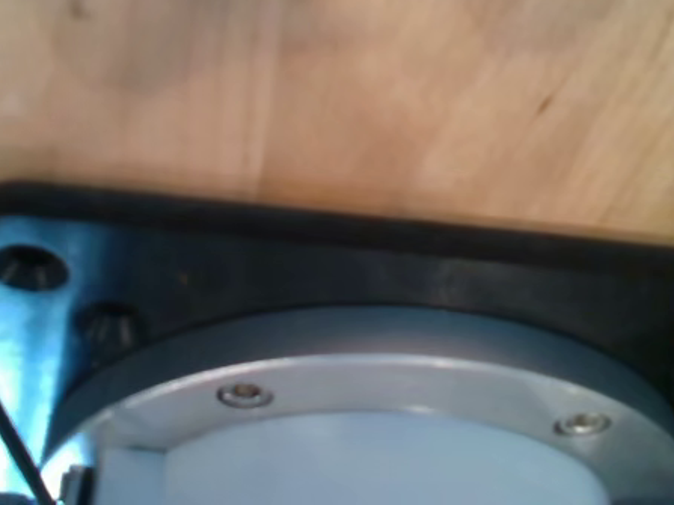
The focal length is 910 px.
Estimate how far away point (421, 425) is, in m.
0.140
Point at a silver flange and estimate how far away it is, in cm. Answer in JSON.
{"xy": [388, 401], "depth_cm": 14.1}
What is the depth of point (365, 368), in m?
0.135
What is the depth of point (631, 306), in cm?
14.4
